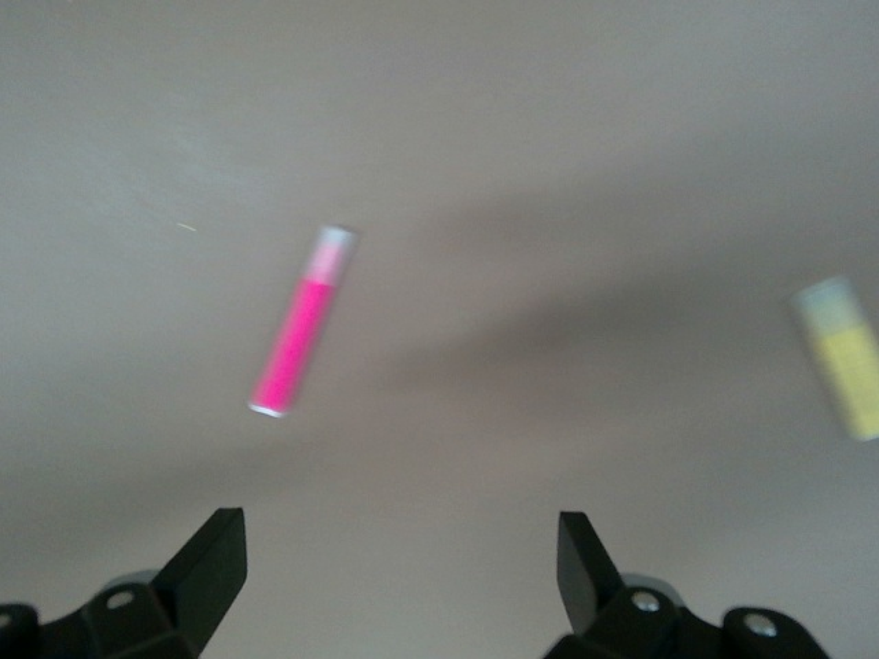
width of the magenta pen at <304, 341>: 1.0 inches
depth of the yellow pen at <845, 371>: 14.6 inches
